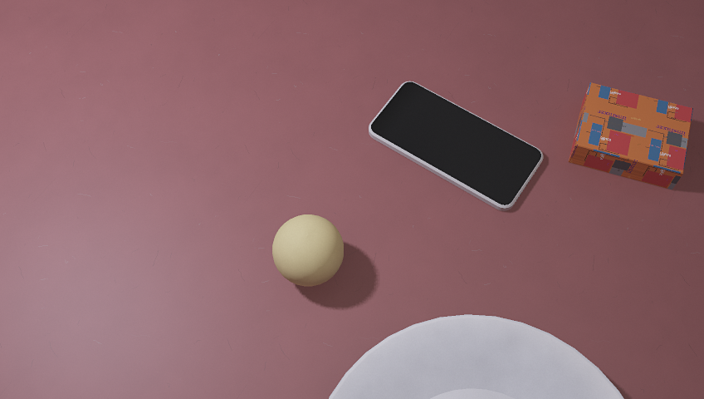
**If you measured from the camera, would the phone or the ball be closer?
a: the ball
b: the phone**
a

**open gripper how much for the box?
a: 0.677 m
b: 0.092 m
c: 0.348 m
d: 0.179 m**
b

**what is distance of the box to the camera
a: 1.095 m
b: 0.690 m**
b

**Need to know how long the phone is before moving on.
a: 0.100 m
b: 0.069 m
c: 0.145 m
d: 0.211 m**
c

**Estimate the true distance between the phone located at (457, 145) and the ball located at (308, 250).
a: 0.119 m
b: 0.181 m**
b

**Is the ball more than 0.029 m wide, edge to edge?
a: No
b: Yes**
b

